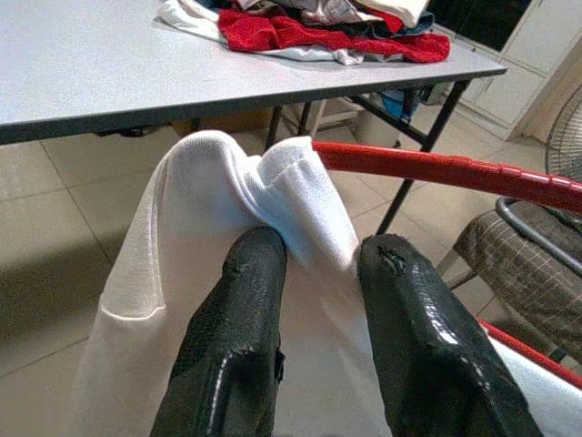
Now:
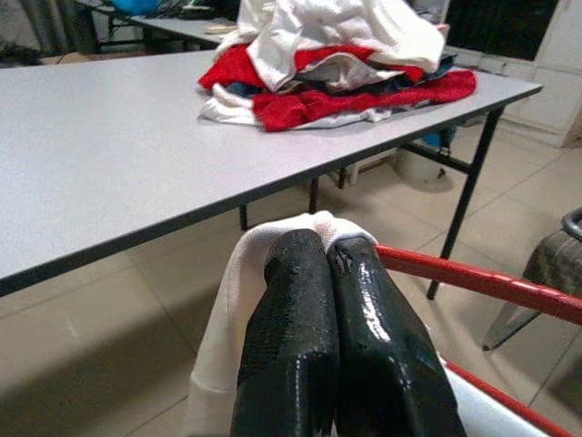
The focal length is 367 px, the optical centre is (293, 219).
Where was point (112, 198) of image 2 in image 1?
[35, 79]
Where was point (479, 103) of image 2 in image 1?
[449, 70]
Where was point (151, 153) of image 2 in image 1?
[91, 43]
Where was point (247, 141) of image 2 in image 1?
[206, 55]
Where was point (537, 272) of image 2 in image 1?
[465, 246]
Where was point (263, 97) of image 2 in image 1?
[231, 13]
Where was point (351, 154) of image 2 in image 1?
[317, 89]
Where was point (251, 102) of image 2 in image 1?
[217, 16]
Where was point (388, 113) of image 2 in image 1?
[360, 59]
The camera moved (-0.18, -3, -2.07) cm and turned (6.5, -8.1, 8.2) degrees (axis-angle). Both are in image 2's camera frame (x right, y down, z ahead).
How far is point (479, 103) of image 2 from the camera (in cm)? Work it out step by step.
In image 1: (449, 70)
Lens distortion: small
With the camera's turn undone = (449, 70) rotated by (-6.5, 8.1, -8.2) degrees = (485, 84)
Parallax in y = 84 - 103 = -19 px
Pixels from centre = 84 - 219 = -135 px
Depth = (focal length * move down - pixels from centre * move ahead) / parallax = (367 * (-3) - (-135) * (-2.07)) / (-19) = (-1101 - 279.45) / (-19) = -1380.45 / (-19) = 72.7 cm
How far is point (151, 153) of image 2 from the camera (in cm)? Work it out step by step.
In image 1: (91, 43)
Lens distortion: small
With the camera's turn undone = (91, 43) rotated by (-6.5, 8.1, -8.2) degrees = (143, 125)
Parallax in y = 125 - 153 = -28 px
Pixels from centre = 125 - 219 = -94 px
Depth = (focal length * move down - pixels from centre * move ahead) / parallax = (367 * (-3) - (-94) * (-2.07)) / (-28) = (-1101 - 194.58) / (-28) = -1295.58 / (-28) = 46.3 cm
